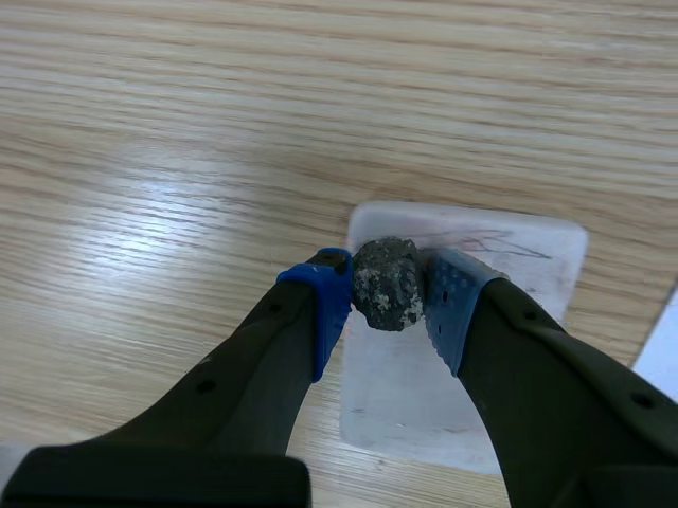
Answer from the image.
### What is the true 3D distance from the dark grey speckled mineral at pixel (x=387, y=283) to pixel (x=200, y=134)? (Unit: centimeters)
7

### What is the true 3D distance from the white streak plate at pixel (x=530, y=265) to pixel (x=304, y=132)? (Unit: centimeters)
7

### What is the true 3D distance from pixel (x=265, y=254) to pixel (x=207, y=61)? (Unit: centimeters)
6

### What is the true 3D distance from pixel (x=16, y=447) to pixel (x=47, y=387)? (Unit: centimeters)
8

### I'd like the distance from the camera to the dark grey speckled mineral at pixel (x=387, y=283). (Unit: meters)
0.13

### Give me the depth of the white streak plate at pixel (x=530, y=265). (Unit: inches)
5

